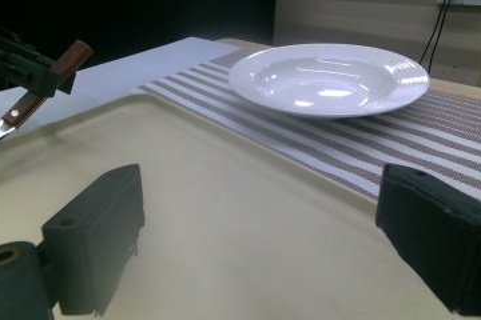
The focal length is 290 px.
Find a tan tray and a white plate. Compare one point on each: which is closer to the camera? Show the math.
Tan tray: pixel (266, 248), depth ≈ 18.0 cm
White plate: pixel (317, 80), depth ≈ 37.8 cm
Comparison: 18.0 < 37.8
Closer: tan tray
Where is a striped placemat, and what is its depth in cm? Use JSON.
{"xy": [449, 136], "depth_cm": 26.5}
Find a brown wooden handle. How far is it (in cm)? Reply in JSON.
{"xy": [76, 54], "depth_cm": 26.3}
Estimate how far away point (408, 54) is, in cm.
127.5
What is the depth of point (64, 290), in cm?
6.3
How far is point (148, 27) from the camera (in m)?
0.870
